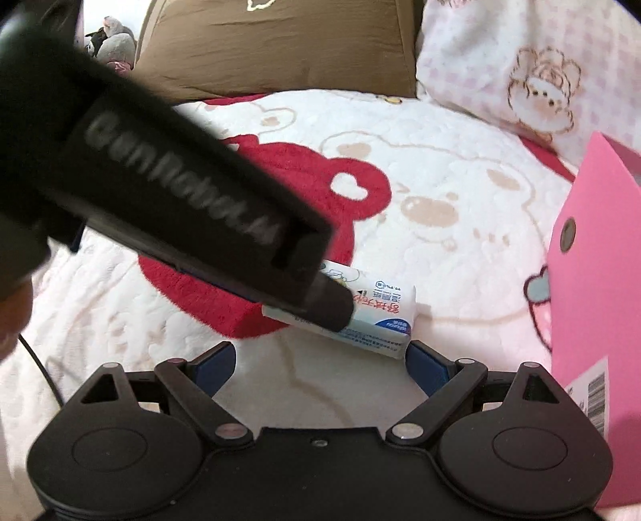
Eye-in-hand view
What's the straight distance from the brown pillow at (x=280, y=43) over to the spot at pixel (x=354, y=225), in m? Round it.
approx. 0.35 meters

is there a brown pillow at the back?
yes, there is

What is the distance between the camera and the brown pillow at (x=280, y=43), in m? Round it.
approx. 0.35 meters

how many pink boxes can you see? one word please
one

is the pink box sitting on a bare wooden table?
no, it's on a quilted cover

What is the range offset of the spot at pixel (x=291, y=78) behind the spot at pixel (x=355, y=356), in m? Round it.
approx. 0.22 meters

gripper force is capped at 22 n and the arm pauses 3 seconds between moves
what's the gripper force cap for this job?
the gripper force is capped at 22 n.

